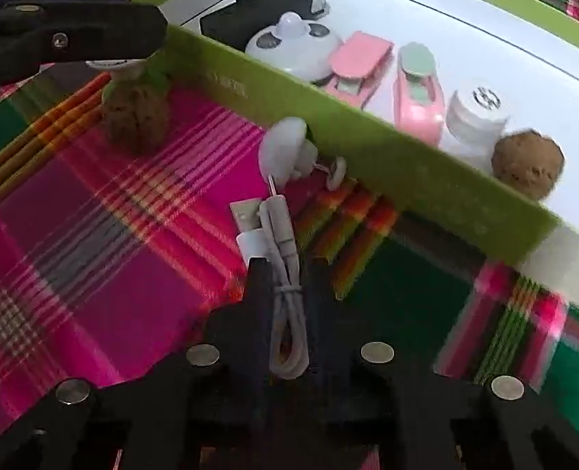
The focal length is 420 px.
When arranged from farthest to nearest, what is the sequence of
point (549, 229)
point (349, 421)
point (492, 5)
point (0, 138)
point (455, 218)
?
point (492, 5) > point (0, 138) > point (455, 218) > point (549, 229) > point (349, 421)

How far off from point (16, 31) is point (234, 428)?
0.333ft

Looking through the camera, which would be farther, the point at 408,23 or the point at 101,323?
the point at 408,23

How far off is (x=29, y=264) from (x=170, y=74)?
0.11 meters

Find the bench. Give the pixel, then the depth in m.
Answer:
(11,288), 0.132 m

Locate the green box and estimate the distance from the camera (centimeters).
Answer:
(422, 179), 13.6 centimeters

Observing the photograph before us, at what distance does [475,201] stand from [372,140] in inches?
1.58

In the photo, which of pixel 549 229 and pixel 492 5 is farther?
pixel 492 5

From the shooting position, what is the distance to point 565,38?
182mm

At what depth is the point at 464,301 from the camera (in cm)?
13.6

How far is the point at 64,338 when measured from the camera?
12.5 cm

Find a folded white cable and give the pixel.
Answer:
(285, 302)

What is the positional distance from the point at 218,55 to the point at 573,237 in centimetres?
14.3

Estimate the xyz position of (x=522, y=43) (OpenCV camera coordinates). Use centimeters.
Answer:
(14.0, -10.7, 20.3)

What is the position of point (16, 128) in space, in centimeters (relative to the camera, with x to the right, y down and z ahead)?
(-13.6, -4.7, 17.2)

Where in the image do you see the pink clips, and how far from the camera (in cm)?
[357,62], 16.0 cm

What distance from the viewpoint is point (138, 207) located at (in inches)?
5.98

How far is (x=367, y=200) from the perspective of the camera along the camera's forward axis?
15.6 centimetres

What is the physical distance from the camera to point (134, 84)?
15.4 cm

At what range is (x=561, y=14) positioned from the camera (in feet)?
0.57

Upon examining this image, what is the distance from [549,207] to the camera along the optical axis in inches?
6.06
